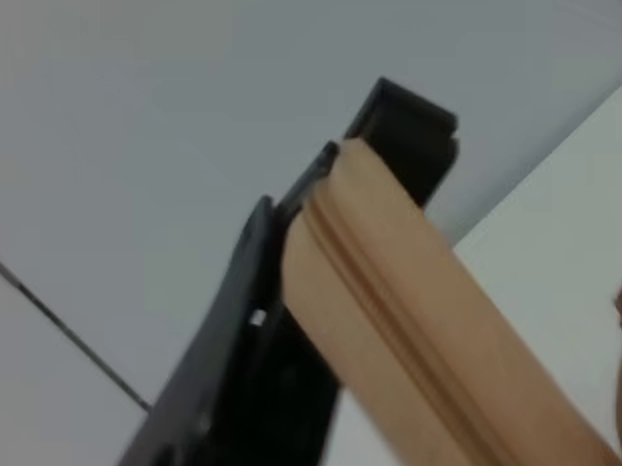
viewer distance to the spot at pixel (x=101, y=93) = 715 mm.
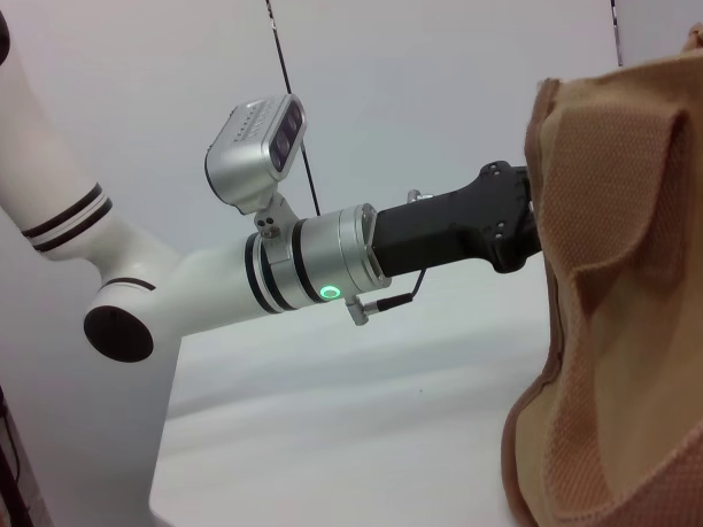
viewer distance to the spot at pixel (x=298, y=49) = 815 mm.
